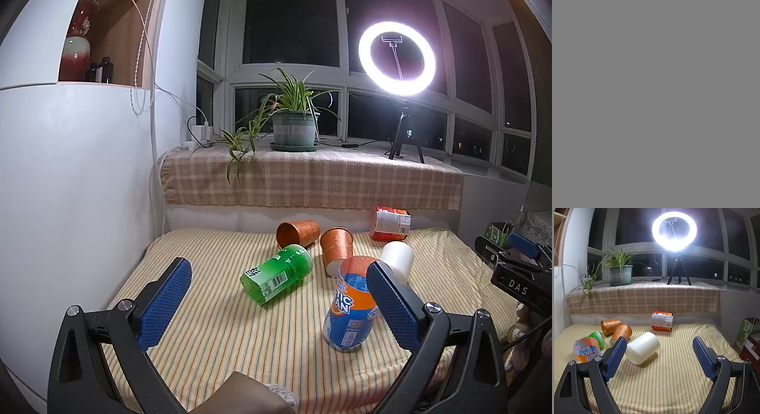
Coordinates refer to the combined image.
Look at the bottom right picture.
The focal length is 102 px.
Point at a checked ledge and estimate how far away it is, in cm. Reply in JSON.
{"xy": [641, 299], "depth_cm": 47.5}
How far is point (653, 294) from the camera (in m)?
0.470
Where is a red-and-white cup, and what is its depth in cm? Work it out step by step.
Pixel: (662, 321)
Edges: (651, 320), (672, 322)
Apparent size = sqrt((672 - 651)^2 + (322 - 320)^2) = 21 px
Real size: about 9.2 cm
Depth = focal length * real size / apparent size = 102 * 9.2 / 21 = 44.7 cm
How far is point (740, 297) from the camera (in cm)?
48.7
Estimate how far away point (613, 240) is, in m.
0.932
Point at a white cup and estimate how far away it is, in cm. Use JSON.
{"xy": [642, 350], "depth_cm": 26.2}
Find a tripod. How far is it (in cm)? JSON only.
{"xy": [675, 233], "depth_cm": 45.2}
